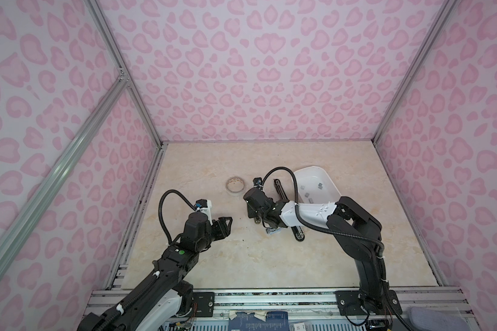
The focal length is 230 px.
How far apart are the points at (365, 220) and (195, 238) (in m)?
0.450
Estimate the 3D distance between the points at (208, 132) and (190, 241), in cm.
69.6
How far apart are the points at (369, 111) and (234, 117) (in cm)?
67.7
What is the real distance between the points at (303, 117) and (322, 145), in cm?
19.2
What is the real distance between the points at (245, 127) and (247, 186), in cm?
33.0
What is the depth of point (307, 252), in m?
0.862
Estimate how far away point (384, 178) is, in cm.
107.7
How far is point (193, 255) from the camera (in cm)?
63.1
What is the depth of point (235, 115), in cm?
114.3
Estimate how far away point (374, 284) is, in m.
0.603
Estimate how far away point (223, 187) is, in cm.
104.5
